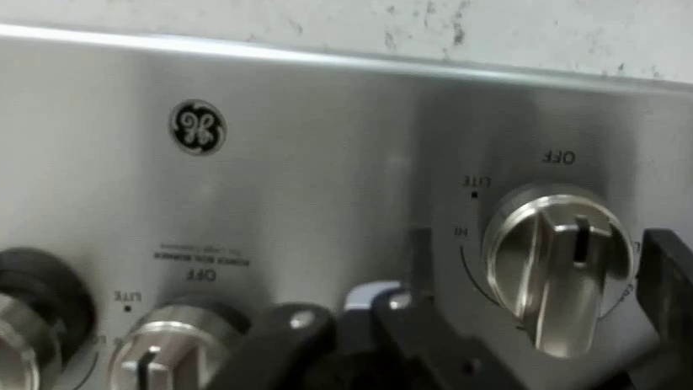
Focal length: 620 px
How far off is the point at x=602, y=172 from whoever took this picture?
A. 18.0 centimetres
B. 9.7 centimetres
A.
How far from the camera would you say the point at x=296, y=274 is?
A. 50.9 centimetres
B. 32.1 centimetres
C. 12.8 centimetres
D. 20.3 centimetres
D.
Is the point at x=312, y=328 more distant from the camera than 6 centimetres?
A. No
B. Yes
B.
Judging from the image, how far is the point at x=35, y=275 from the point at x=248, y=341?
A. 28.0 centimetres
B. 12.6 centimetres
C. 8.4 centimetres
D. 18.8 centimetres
B.
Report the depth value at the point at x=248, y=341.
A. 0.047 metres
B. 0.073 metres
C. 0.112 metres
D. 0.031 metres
C.
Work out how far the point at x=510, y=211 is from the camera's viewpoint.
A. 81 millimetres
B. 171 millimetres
B.
